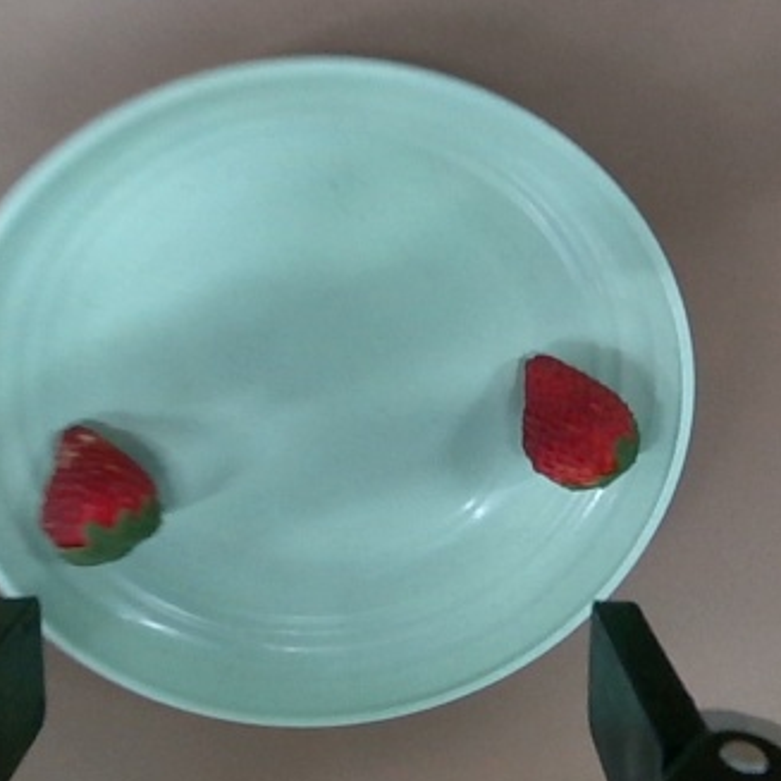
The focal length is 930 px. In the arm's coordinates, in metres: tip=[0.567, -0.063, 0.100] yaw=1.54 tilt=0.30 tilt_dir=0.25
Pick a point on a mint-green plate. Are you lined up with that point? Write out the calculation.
Mint-green plate: at (287, 271)
Spot straight below the gripper: (308, 359)
Gap right in the image ≈ -0.005 m
Gap up in the image ≈ 0.027 m
Image right, in the arm's axes = (cos(yaw), sin(yaw)) = (cos(1.54), sin(1.54)) = (0.031, 1.000)
Image up, in the arm's axes = (-sin(yaw), cos(yaw)) = (-1.000, 0.031)
Move = gap right × image right + gap up × image up = -0.005 × (0.031, 1.000) + 0.027 × (-1.000, 0.031) = (-0.027, -0.004) m
Goal = tip + move = (0.567, -0.063) + (-0.027, -0.004) = (0.540, -0.067) m
Distance to move = √((-0.027)² + (-0.004)²) = 0.027 m
Lined up (within 0.02 m)? 0.027 ≥ 0.02, so no
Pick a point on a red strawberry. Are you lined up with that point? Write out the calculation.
Red strawberry: at (579, 426)
Spot straight below the gripper: (308, 359)
Gap right in the image ≈ 0.069 m
Gap up in the image ≈ -0.010 m
Image right, in the arm's axes = (cos(yaw), sin(yaw)) = (cos(1.54), sin(1.54)) = (0.031, 1.000)
Image up, in the arm's axes = (-sin(yaw), cos(yaw)) = (-1.000, 0.031)
Move = gap right × image right + gap up × image up = 0.069 × (0.031, 1.000) + (-0.010) × (-1.000, 0.031) = (0.012, 0.069) m
Goal = tip + move = (0.567, -0.063) + (0.012, 0.069) = (0.579, 0.006) m
Distance to move = √(0.012² + 0.069²) = 0.070 m
Lined up (within 0.02 m)? 0.070 ≥ 0.02, so no
